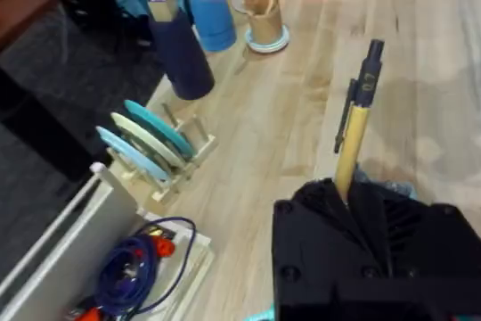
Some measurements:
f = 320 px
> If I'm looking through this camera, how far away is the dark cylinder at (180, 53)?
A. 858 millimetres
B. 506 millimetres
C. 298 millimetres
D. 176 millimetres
B
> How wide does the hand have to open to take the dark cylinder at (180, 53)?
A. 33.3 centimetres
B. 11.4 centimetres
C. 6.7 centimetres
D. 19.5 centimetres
C
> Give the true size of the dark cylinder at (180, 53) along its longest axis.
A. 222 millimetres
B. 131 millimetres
B
